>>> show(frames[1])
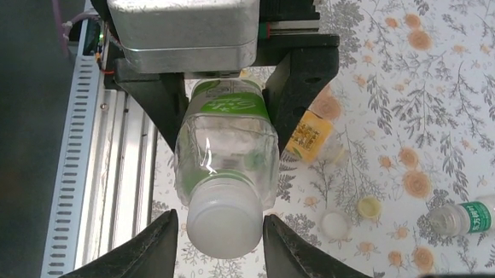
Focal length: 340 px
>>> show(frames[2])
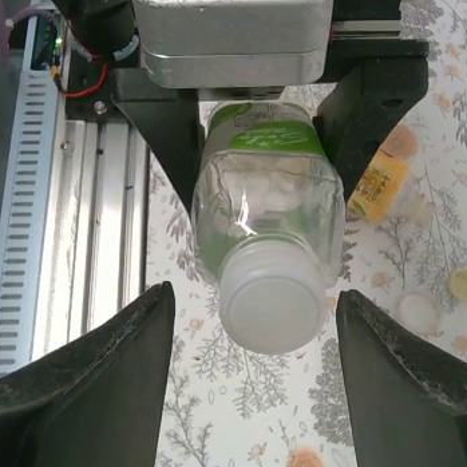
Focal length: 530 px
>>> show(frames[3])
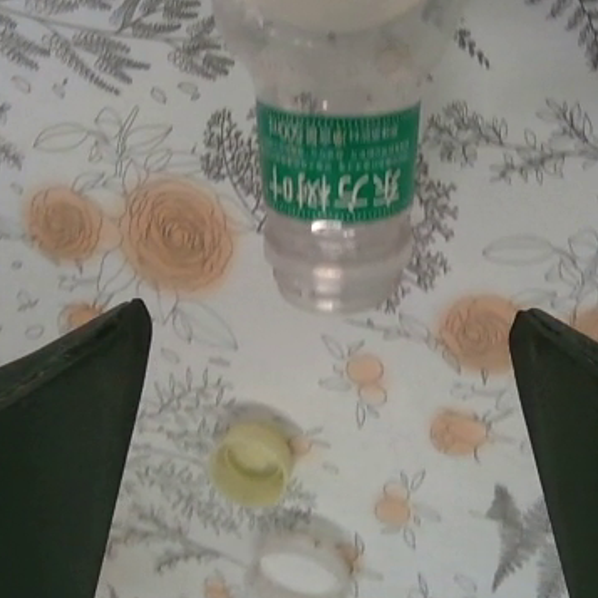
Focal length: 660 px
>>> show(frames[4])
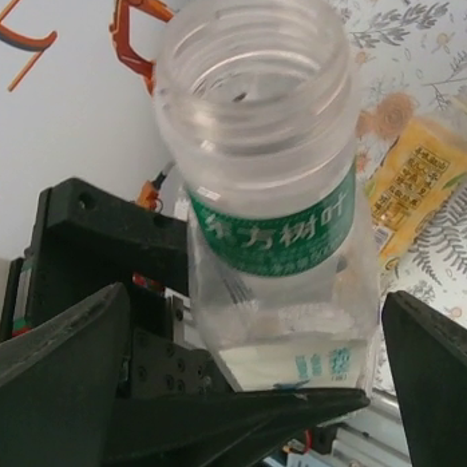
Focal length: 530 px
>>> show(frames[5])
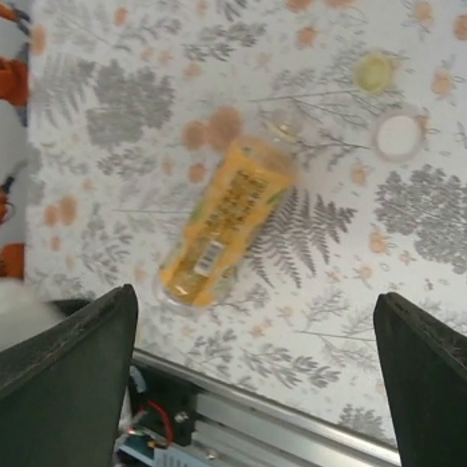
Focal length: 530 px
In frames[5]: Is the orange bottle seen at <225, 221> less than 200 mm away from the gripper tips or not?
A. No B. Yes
A
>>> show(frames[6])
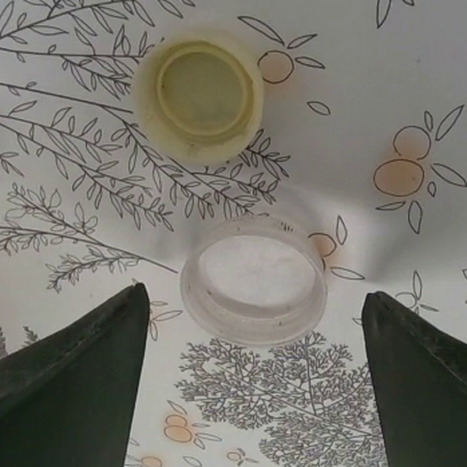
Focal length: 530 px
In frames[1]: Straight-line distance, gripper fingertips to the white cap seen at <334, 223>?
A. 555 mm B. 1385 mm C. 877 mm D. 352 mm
D
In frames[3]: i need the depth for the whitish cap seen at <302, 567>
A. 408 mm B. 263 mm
B
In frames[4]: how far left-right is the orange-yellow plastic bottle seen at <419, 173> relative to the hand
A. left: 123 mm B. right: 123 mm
B
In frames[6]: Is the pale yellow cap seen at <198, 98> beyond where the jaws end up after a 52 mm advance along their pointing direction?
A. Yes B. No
B
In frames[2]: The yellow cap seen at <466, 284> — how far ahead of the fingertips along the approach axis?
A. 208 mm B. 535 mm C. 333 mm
A
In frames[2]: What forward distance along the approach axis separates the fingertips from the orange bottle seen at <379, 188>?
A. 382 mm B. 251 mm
B
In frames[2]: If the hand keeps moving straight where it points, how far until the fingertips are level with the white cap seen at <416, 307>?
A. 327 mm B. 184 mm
B
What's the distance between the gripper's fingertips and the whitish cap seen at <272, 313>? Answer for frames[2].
7 mm.
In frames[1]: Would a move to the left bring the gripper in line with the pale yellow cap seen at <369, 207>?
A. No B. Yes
A
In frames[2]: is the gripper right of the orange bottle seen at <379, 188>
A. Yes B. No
B
